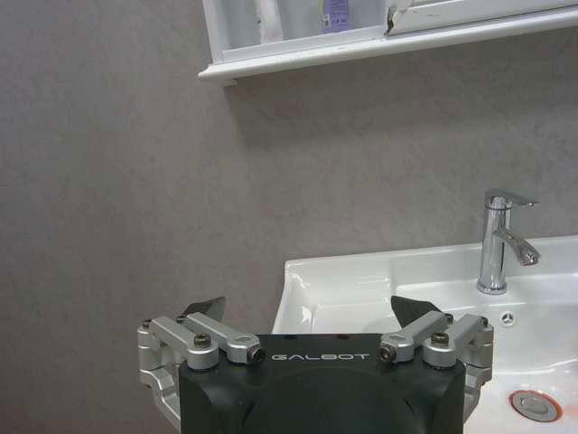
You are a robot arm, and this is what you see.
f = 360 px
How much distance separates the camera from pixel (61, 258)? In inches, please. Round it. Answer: 32 inches
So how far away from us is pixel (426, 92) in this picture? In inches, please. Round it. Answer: 25 inches
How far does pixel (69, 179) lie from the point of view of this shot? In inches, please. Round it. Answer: 30 inches
